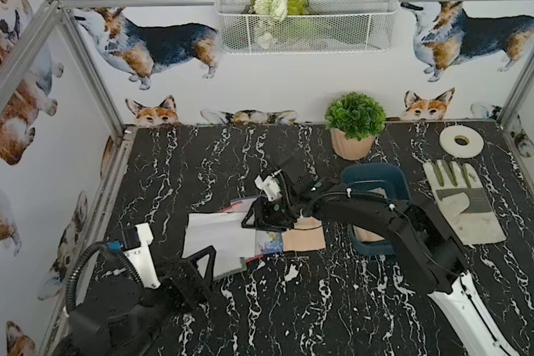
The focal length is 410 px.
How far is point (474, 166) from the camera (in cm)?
113.1
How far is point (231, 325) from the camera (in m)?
0.864
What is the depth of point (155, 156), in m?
1.168
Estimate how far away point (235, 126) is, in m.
1.261
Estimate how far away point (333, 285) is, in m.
0.920
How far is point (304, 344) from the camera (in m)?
0.838
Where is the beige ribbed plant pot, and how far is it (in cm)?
(349, 149), 110.3 cm
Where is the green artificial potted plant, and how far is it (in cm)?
(360, 116), 101.6 cm
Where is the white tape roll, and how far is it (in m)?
(447, 141), 1.194 m
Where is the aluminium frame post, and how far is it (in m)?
(105, 101), 1.154 m
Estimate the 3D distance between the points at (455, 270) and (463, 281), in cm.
2.3
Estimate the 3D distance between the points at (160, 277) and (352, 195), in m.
0.343
